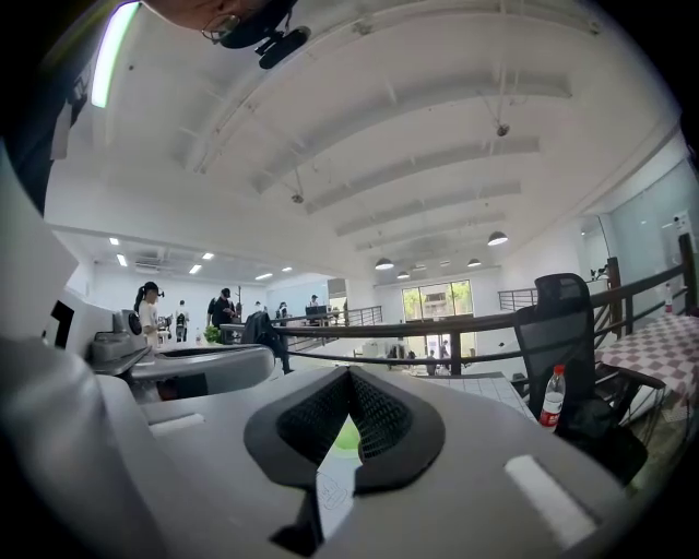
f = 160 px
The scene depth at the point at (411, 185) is 329 centimeters.
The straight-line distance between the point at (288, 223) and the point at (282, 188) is 91 centimeters.
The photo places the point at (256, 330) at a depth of 131 centimeters.
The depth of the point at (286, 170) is 253 centimeters.
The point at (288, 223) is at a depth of 367 centimeters.
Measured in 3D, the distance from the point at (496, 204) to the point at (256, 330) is 582 centimeters.
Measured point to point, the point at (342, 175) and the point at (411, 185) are 156 centimeters apart.
